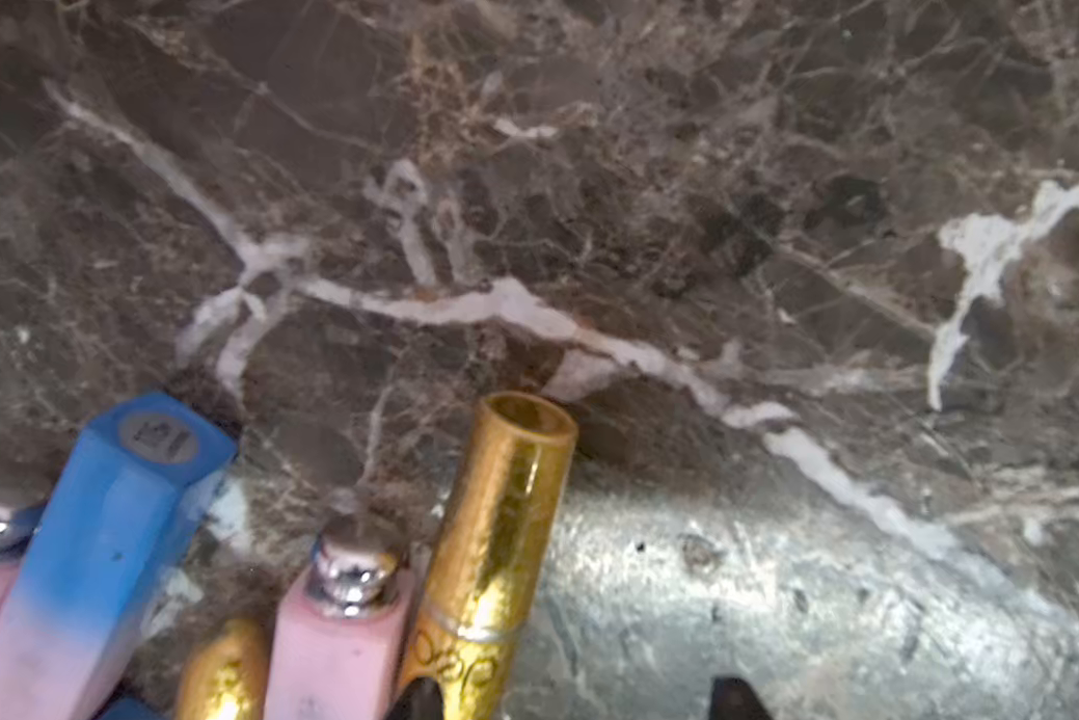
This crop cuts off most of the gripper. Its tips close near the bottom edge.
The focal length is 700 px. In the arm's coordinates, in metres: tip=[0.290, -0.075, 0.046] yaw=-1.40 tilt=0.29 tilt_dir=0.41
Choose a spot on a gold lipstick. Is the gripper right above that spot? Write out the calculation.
Gold lipstick: at (485, 568)
Spot straight below the gripper: (592, 564)
Error right in the image ≈ -0.017 m
Error up in the image ≈ 0.009 m
Image right, in the arm's axes = (cos(yaw), sin(yaw)) = (cos(-1.40), sin(-1.40)) = (0.170, -0.985)
Image up, in the arm's axes = (-sin(yaw), cos(yaw)) = (0.985, 0.170)
Move = error right × image right + error up × image up = -0.017 × (0.170, -0.985) + 0.009 × (0.985, 0.170) = (0.006, 0.018) m
Target = tip + move = (0.290, -0.075) + (0.006, 0.018) = (0.296, -0.057) m
Distance to move = √(0.006² + 0.018²) = 0.019 m
Lined up (within 0.02 m)? 0.019 < 0.02, so yes
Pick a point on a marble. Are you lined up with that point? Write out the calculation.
Marble: at (325, 62)
Spot straight below the gripper: (592, 564)
Error right in the image ≈ -0.045 m
Error up in the image ≈ 0.086 m
Image right, in the arm's axes = (cos(yaw), sin(yaw)) = (cos(-1.40), sin(-1.40)) = (0.170, -0.985)
Image up, in the arm's axes = (-sin(yaw), cos(yaw)) = (0.985, 0.170)
Move = error right × image right + error up × image up = -0.045 × (0.170, -0.985) + 0.086 × (0.985, 0.170) = (0.077, 0.059) m
Target = tip + move = (0.290, -0.075) + (0.077, 0.059) = (0.367, -0.016) m
Distance to move = √(0.077² + 0.059²) = 0.097 m
Lined up (within 0.02 m)? 0.097 ≥ 0.02, so no
